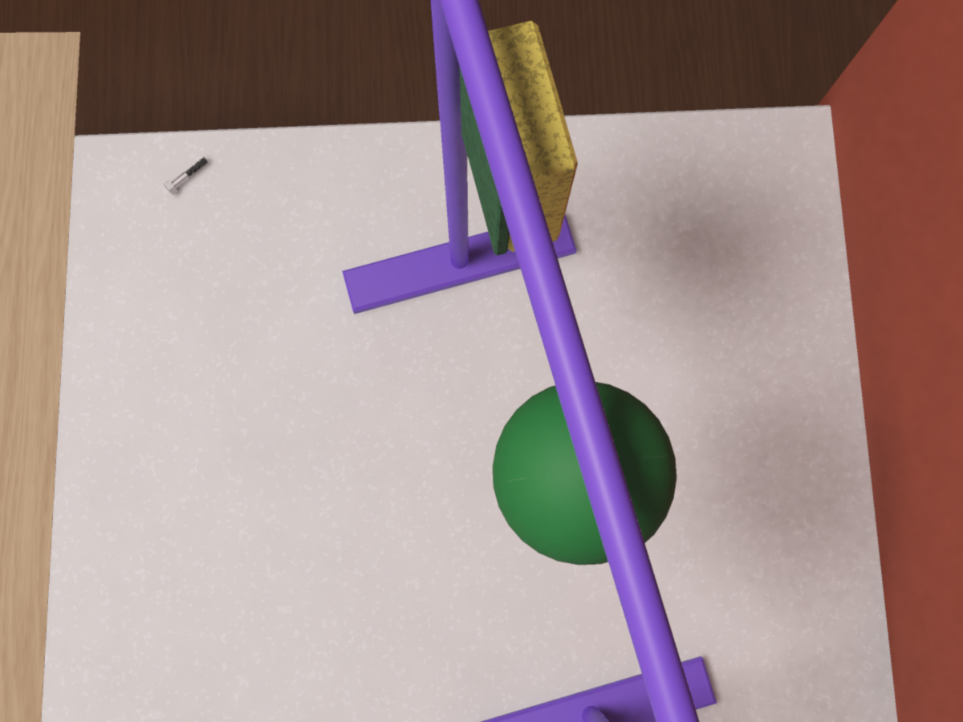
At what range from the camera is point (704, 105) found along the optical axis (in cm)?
147.5

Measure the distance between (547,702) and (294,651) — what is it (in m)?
0.168

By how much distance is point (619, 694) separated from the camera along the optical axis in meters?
0.701

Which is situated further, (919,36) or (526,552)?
(526,552)

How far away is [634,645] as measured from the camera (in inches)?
13.05

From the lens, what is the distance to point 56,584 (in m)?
0.722

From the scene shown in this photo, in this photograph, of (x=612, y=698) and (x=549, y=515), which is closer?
(x=549, y=515)

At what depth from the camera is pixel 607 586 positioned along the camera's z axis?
725 mm

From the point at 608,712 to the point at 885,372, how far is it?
28.2 centimetres

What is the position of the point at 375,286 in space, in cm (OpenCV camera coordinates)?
(-7.2, -5.1, 74.8)

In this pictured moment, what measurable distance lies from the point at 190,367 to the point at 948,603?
0.502m

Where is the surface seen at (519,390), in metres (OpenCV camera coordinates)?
(0.026, 0.020, 0.748)

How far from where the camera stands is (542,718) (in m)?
0.698

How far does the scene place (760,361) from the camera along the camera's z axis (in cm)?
75.3

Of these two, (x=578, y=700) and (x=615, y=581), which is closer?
(x=615, y=581)

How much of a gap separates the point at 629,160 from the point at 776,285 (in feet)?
0.447

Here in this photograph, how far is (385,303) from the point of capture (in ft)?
2.460
